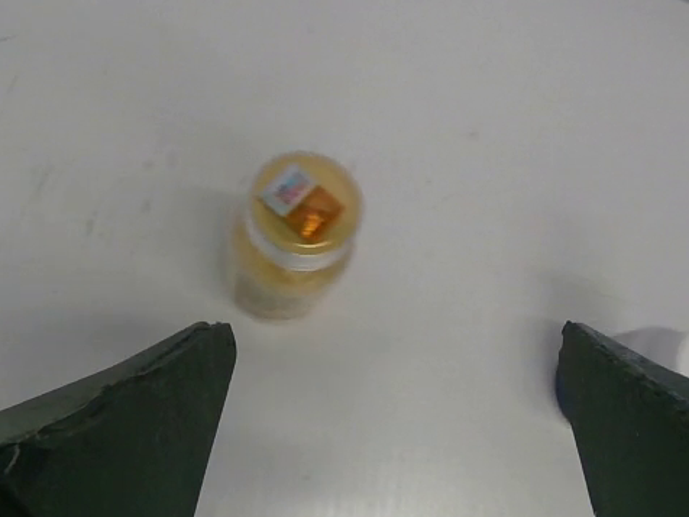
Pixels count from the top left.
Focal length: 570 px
(1) Which one is closer to the lens, pixel (472, 244) or pixel (613, 96), in this image?
Solution: pixel (472, 244)
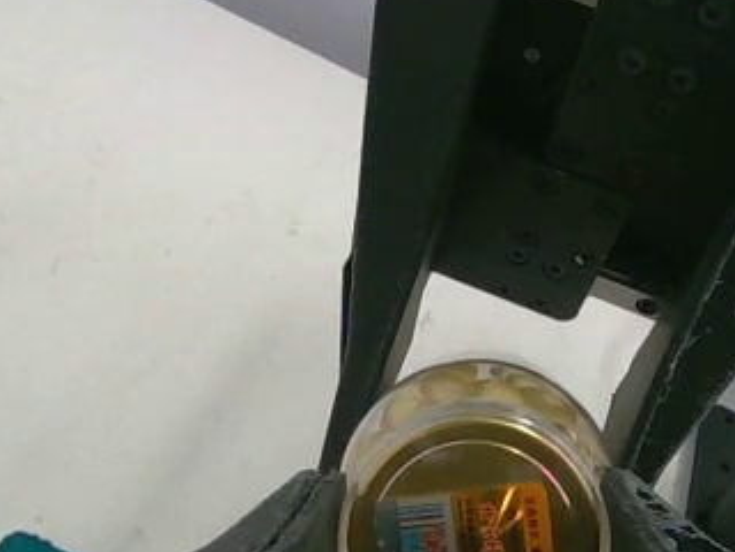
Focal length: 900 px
(2) Which one is closer to the lens, pixel (138, 118) or pixel (455, 449), in this image?
Solution: pixel (455, 449)
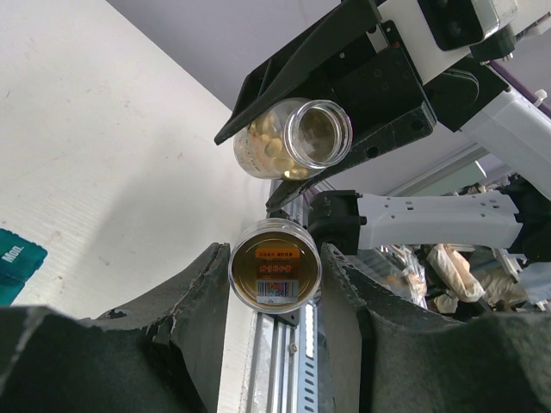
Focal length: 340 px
(3) Which one is closer to the lens, pixel (415, 205) or pixel (21, 109), in this image?
Solution: pixel (21, 109)
